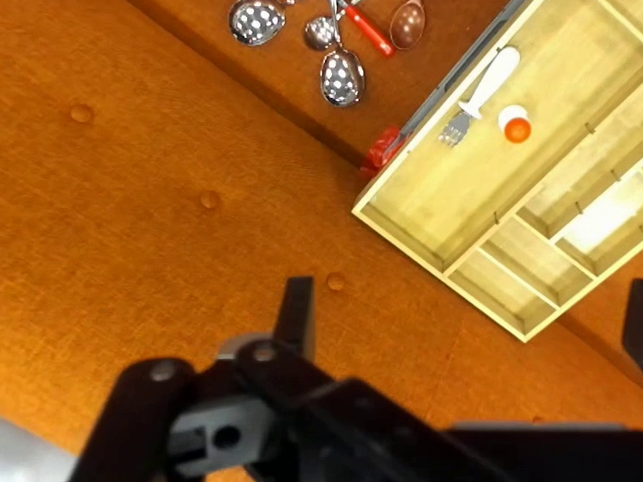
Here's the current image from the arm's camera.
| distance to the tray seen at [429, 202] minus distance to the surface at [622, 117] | 119 mm. |
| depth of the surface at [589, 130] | 632 mm. |
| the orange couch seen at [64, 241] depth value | 610 mm. |
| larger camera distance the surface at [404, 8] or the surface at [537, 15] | The surface at [404, 8]. |
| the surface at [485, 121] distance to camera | 676 mm. |
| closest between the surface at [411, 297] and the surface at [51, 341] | The surface at [51, 341]. |
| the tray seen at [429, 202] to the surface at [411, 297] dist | 128 mm. |
